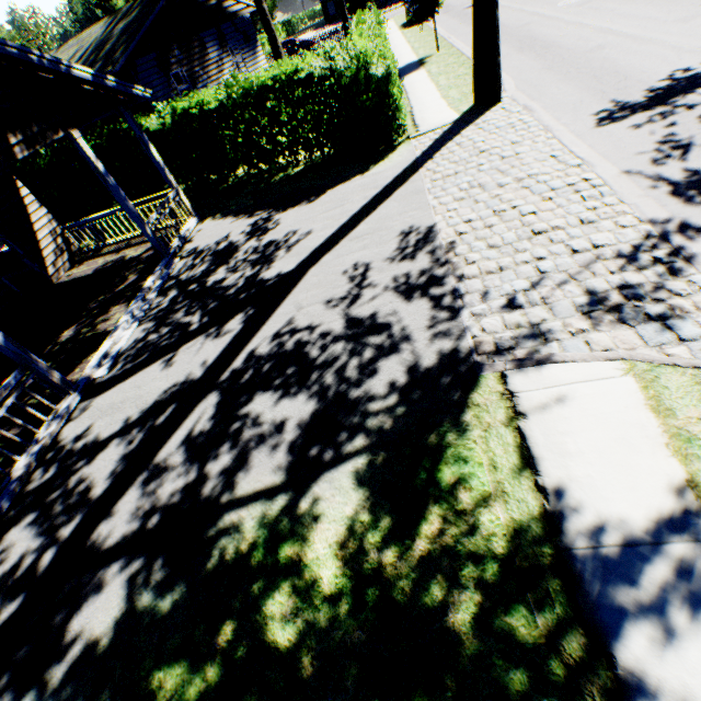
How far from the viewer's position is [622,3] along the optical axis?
1503 centimetres

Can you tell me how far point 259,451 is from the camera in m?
5.01

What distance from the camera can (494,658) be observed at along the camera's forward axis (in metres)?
2.92

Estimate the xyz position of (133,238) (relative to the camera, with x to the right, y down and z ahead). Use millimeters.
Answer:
(-7967, -4114, 12844)

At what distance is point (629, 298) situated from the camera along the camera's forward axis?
15.9 ft

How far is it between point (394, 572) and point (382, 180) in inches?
381

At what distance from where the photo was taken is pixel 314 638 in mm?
3371

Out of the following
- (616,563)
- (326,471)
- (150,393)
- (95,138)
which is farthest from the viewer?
(95,138)

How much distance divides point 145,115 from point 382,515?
16.6 m

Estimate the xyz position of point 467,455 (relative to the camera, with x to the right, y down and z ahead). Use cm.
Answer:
(137, 123, 411)

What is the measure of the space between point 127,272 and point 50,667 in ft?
32.1

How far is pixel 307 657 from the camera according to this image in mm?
3287

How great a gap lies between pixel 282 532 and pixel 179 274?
26.9 feet

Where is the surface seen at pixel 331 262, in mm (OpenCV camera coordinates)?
(-432, -1985, 7891)

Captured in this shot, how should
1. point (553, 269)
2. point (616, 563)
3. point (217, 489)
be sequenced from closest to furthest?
point (616, 563), point (217, 489), point (553, 269)

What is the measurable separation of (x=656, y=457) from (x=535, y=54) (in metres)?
17.1

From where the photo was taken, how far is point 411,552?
142 inches

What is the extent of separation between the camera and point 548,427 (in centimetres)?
395

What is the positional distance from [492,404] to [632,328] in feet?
6.97

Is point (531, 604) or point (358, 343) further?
point (358, 343)

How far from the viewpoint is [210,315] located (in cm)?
787

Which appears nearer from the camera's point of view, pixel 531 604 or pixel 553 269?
pixel 531 604

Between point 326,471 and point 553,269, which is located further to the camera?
point 553,269
